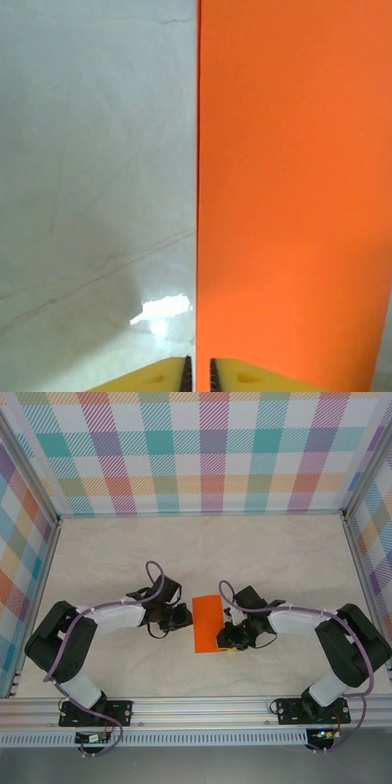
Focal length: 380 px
Q: What would it take, sideways and vertically, for the arm to point at the paper near x=309, y=193?
[A] 37 millimeters to the left, then 28 millimeters up [B] 37 millimeters to the left, then 28 millimeters down [C] 37 millimeters to the right, then 28 millimeters down [D] 37 millimeters to the right, then 28 millimeters up
A: D
Q: How far ahead of the fingertips, along the approach axis, is the paper near x=309, y=193?
[A] 27 millimeters [B] 53 millimeters [C] 13 millimeters [D] 106 millimeters
A: B
